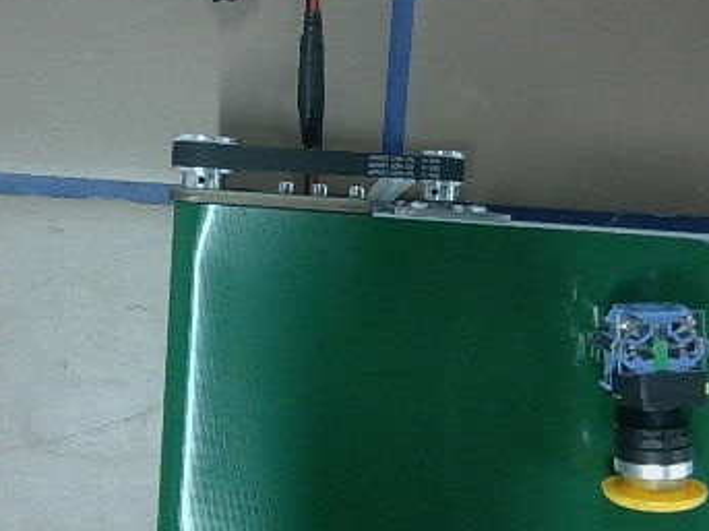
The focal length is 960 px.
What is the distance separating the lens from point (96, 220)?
17.57 inches

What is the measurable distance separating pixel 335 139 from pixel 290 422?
13.8 centimetres

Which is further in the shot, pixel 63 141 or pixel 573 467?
pixel 63 141

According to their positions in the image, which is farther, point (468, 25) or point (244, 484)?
point (468, 25)

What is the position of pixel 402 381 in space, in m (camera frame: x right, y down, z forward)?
(0.019, 0.047, 0.390)

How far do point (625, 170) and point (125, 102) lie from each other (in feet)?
0.777

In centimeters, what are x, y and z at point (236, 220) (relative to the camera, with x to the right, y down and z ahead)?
(-4.7, -1.8, 37.8)

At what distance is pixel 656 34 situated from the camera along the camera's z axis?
0.453 metres

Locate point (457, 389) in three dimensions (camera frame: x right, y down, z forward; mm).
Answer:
(42, 50, 392)

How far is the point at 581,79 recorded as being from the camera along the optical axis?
17.85 inches

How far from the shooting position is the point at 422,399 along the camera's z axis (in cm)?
39.2

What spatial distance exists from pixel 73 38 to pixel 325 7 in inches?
4.63

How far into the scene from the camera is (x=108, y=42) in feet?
1.433

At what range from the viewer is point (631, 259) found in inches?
15.41

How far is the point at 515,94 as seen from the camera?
1.483 feet

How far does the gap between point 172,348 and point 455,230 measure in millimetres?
123

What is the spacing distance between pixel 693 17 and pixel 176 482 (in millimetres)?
313

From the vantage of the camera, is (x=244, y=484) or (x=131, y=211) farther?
(x=131, y=211)

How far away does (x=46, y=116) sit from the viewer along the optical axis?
439mm

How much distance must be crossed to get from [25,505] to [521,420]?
0.245 m

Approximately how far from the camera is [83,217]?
446 mm
